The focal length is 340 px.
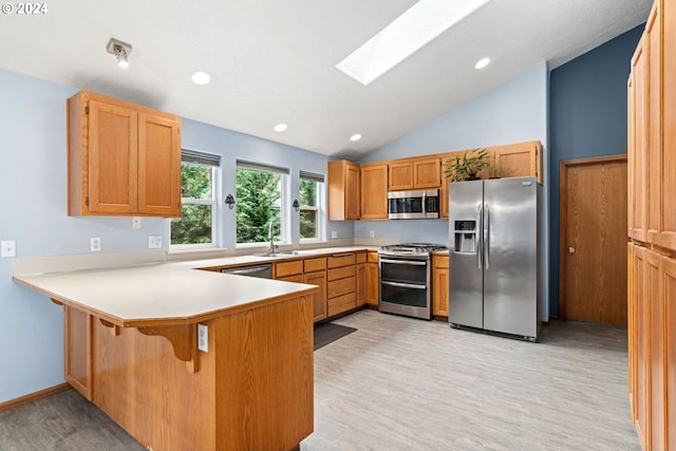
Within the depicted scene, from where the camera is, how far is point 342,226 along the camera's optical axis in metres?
5.68

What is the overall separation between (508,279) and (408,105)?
252 centimetres

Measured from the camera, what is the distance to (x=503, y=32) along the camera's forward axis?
3.48 m

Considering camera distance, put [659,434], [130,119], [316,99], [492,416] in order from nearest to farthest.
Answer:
[659,434]
[492,416]
[130,119]
[316,99]

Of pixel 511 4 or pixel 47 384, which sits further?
pixel 511 4

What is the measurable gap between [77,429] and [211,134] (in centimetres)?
280

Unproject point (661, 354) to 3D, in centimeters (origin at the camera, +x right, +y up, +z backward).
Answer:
(125, -50, -130)

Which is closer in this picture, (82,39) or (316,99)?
(82,39)

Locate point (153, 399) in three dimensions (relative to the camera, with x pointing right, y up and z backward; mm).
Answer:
(-981, -927, -1795)

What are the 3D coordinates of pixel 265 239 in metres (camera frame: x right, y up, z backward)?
(-0.97, -0.18, -4.51)

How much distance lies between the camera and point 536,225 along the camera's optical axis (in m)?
3.62

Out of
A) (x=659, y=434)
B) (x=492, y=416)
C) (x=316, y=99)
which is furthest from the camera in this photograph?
(x=316, y=99)

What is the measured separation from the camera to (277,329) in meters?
1.78

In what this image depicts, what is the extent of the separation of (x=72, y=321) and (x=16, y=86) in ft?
5.75

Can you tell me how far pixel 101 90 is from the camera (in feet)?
9.11

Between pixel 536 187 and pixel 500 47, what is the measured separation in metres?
1.60

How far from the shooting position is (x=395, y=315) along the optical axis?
4.68 metres

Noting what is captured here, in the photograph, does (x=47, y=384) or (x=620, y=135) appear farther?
(x=620, y=135)

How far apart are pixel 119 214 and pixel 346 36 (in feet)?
7.80

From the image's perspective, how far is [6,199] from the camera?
2375mm

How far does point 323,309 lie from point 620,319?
3.71 m

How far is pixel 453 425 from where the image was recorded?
2137mm

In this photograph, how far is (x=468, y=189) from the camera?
397 cm
